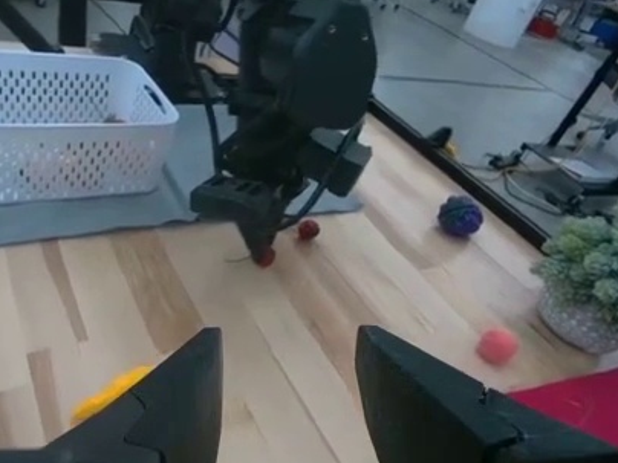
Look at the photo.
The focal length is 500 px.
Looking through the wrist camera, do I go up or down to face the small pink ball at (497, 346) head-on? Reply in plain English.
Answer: The gripper should go down.
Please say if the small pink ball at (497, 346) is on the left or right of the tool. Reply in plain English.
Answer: The answer is right.
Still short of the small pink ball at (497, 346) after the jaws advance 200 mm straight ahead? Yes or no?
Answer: Yes
